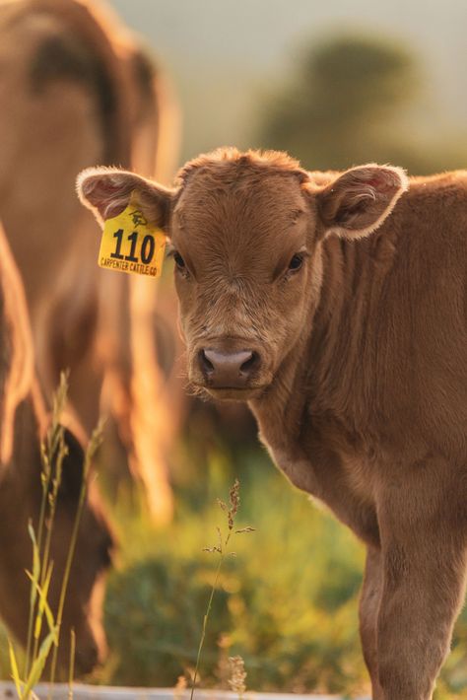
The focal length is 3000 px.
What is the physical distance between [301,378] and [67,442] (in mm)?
2280

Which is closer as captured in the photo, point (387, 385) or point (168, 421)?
point (387, 385)

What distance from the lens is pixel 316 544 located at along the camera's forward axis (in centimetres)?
1666

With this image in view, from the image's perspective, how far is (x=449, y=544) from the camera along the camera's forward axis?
9227mm

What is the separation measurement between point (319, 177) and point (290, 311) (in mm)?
948

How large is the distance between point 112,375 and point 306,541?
4.28 m

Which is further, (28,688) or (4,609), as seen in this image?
(4,609)

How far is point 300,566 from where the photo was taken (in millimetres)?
15586

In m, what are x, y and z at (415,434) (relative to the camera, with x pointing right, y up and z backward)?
(0.57, -0.27, -9.47)

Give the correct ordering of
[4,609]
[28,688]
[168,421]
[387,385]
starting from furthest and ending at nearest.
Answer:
[168,421]
[4,609]
[387,385]
[28,688]

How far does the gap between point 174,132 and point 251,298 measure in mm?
13271

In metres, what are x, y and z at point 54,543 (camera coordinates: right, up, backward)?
(-0.73, -0.79, -12.21)

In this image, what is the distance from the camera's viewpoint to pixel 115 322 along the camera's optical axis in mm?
20828

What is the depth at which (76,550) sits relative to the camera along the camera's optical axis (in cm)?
1237

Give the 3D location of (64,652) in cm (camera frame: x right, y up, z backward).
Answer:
(-68, -122, -1213)

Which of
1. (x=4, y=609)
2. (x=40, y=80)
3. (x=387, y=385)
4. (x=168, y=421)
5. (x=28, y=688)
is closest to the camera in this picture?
(x=28, y=688)

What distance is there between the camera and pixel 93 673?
40.6ft

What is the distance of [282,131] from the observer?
64.1 meters

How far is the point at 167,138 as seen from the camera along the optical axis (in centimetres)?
2166

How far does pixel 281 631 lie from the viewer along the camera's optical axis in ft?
45.2

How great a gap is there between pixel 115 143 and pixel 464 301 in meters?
10.2

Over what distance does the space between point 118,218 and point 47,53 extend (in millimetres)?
9199

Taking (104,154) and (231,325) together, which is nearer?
(231,325)
